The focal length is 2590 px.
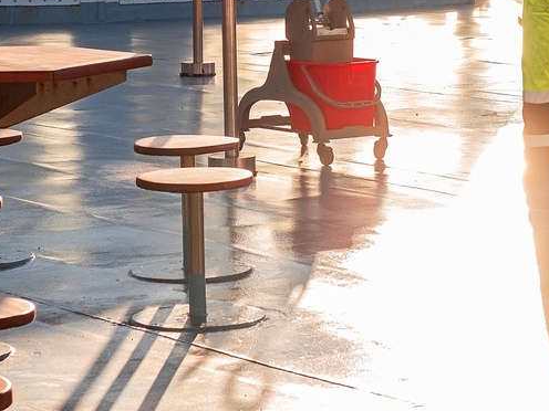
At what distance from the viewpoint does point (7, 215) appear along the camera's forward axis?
1087cm

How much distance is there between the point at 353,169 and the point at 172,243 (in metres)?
3.12

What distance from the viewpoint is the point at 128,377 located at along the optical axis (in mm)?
7038

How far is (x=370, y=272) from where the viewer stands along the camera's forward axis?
9114 mm

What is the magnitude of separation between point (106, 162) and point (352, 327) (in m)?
5.52

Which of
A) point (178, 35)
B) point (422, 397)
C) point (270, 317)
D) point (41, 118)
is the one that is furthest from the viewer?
point (178, 35)

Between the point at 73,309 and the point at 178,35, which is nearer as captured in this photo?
the point at 73,309

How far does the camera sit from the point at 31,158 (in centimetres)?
1349

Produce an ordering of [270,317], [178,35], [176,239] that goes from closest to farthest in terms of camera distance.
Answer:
1. [270,317]
2. [176,239]
3. [178,35]

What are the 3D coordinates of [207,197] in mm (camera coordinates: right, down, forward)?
(-301, -37, 11678)

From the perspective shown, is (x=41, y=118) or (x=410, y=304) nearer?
(x=410, y=304)

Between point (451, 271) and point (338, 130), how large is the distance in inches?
155

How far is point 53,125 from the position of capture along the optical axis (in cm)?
1560

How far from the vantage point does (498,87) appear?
60.5ft

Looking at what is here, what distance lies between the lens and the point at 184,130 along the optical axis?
1492 cm

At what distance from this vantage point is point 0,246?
9828 millimetres

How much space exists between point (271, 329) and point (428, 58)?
1411 centimetres

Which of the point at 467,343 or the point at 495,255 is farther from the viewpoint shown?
the point at 495,255

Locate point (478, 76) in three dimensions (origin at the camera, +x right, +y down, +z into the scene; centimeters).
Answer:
(155, -98, 1961)

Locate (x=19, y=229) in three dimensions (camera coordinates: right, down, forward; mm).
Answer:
(-1020, 95, 10406)

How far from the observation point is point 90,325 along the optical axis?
7.97 metres

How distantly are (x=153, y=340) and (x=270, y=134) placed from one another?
300 inches

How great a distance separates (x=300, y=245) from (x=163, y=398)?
127 inches
